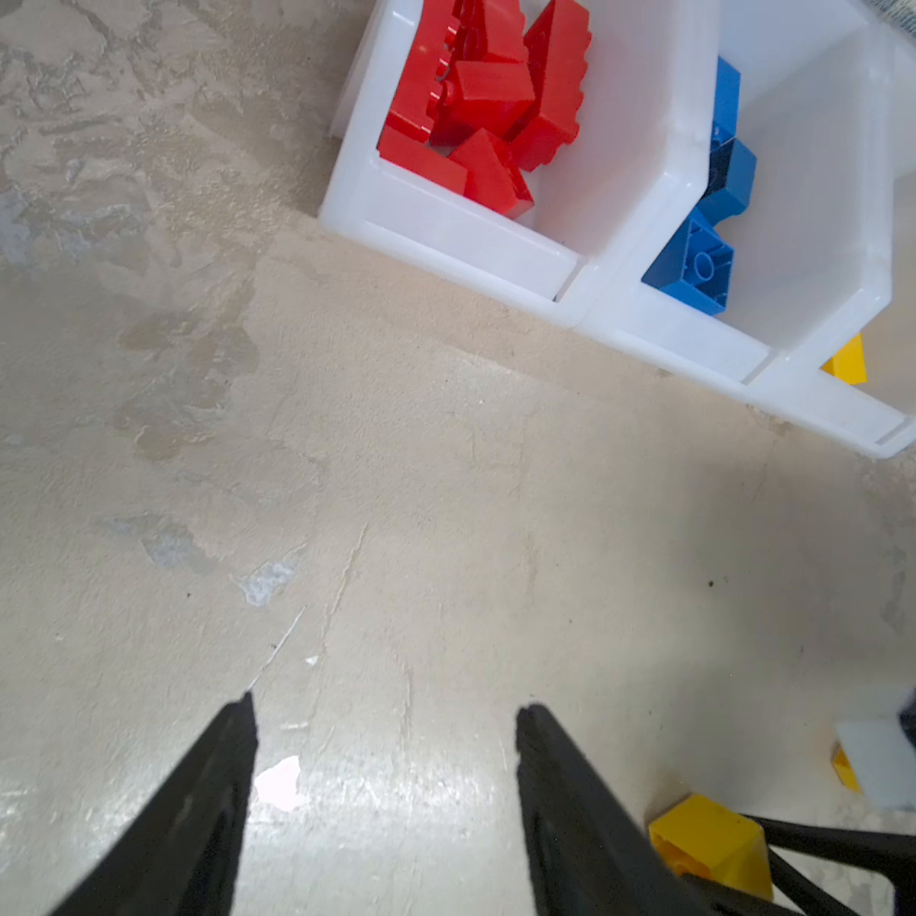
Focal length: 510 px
Operator: If you reflected this image in a mirror held along its side edge, would the reflection show the yellow lego at <706, 841> to the left or right of the red lego at <498, 188>?
Robot: left
Operator: Which way would a fan aimed from the blue lego at <691, 269> at the red lego at <498, 188> push the air, right or left as seen by the camera?
Robot: left
Operator: If this picture were rotated 90 degrees clockwise, which of the blue lego at <691, 269> or the yellow lego at <706, 841> would be further left?
Robot: the yellow lego
